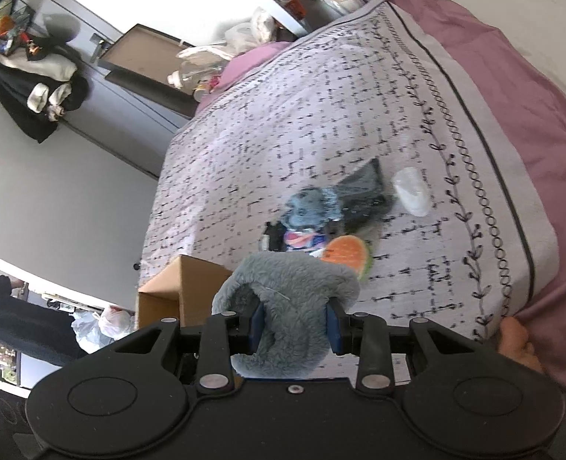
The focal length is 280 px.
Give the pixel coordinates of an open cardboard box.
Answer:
[177, 291]

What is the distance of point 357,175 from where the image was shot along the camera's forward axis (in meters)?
0.294

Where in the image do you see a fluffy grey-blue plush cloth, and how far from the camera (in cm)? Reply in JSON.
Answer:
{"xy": [291, 310], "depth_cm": 12.4}

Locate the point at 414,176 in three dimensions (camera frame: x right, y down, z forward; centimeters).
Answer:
(12.6, -5.2, 24.2)

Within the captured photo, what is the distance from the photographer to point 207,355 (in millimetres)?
67

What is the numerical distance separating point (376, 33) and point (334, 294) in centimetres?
53.7

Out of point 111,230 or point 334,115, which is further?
point 111,230

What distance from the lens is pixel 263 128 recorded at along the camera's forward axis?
1.678 ft

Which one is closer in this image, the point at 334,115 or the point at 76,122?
the point at 334,115

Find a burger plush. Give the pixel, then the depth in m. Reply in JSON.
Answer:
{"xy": [347, 252], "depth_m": 0.267}

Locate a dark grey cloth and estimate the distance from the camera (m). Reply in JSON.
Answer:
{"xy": [365, 191], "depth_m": 0.278}

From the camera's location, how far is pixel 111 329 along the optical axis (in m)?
1.262

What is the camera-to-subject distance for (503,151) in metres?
0.222

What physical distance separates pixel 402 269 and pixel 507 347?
5.20 inches

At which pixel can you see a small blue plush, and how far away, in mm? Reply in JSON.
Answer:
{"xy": [310, 210], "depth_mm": 301}

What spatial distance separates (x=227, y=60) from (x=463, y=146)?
82.2cm

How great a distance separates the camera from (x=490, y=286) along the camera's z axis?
0.191m

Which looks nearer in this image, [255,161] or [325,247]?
[325,247]

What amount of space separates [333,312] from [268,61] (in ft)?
2.297

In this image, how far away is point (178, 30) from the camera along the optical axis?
917 mm

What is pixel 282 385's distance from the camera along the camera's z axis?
56 mm

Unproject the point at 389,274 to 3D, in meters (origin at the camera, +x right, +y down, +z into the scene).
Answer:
(0.106, 0.044, 0.260)
